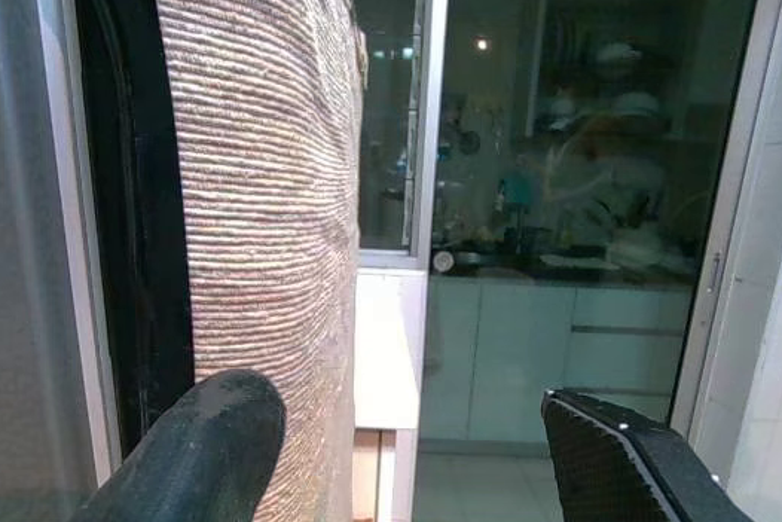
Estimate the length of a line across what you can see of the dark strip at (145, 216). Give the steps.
Physical span ≈ 1.5 cm
Edge pixels: (96, 222), (182, 213)
Span in pixels = √((182 − 96)² + (222 − 213)²) = 86 px
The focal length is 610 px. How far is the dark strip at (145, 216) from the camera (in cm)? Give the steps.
Distance = focal length × physical span ÷ span in pixels = 610 × 1.5 ÷ 86 = 10.6 cm
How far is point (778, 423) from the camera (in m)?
1.15
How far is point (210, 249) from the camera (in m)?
0.11
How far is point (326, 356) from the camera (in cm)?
14.2
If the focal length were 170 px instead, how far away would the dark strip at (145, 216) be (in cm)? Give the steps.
Distance = focal length × physical span ÷ span in pixels = 170 × 1.5 ÷ 86 = 3.0 cm
